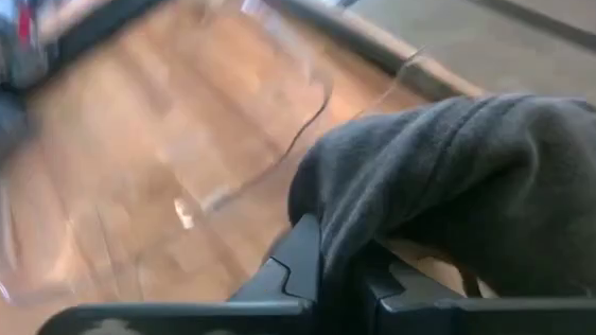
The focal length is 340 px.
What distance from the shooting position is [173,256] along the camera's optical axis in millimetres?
315

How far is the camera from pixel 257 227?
31.2 centimetres

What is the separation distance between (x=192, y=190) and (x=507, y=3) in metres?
1.732

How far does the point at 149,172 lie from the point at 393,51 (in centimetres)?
28.9

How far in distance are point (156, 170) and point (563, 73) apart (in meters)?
1.519

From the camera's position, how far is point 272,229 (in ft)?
1.009

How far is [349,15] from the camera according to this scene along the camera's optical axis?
0.404 m

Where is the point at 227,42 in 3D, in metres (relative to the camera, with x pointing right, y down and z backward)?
(-0.091, -0.160, -0.445)

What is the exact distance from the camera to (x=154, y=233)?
1.086 feet

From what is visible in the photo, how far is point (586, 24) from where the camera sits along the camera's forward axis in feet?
4.502

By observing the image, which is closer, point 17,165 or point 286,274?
point 286,274

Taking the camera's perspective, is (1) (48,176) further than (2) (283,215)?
Yes

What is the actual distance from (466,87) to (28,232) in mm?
472

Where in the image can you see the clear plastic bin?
[160,186]

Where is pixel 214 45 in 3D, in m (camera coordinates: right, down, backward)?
(-0.108, -0.159, -0.449)

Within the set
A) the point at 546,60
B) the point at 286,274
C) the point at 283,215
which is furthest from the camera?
the point at 546,60

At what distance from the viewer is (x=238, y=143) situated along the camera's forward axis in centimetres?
36.2

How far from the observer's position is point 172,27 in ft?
1.604
